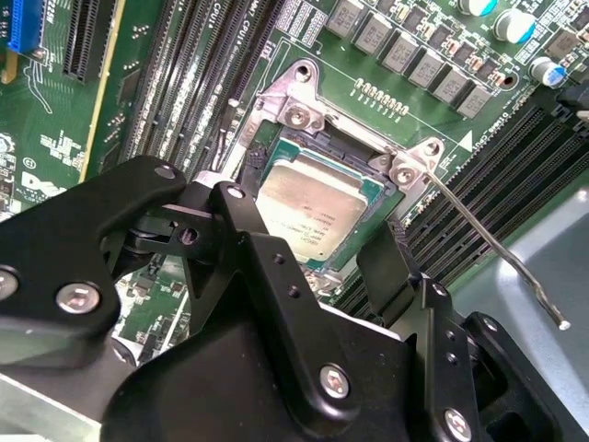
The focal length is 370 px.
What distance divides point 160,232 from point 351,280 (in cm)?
10.5

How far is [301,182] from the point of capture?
14.0 centimetres

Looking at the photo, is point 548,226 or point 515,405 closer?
point 515,405

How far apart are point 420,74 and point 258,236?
75mm

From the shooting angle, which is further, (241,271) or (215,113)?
(215,113)

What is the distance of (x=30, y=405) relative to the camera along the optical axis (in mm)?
55

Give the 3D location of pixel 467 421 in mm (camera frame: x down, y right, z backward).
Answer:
(40, 35, -71)

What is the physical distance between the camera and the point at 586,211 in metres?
0.146

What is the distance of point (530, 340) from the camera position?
5.56 inches

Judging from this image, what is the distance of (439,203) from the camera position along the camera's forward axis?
15.1 centimetres

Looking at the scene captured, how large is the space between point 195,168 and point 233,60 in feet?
0.148

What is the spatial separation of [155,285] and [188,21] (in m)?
0.131

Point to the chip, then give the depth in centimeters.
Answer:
[311, 210], 14.7 centimeters

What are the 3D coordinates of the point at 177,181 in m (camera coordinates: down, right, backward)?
(-0.010, -0.033, -0.104)

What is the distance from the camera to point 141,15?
10.0cm

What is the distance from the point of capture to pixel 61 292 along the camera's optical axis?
0.197ft

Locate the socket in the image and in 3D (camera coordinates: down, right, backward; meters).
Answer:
[294,108], at (-0.038, 0.000, -0.127)

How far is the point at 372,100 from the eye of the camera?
129 millimetres

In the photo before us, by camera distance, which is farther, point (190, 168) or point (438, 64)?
point (190, 168)
